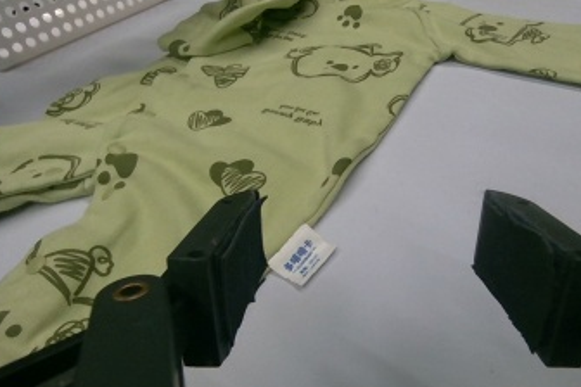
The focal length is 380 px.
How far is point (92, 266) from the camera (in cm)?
16.8
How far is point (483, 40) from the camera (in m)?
0.289
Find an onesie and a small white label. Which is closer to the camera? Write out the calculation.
Onesie: at (234, 128), depth ≈ 24.7 cm
Small white label: at (303, 254), depth ≈ 16.7 cm
Depths: 16.7 < 24.7
Closer to the camera: small white label
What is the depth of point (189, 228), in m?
0.178
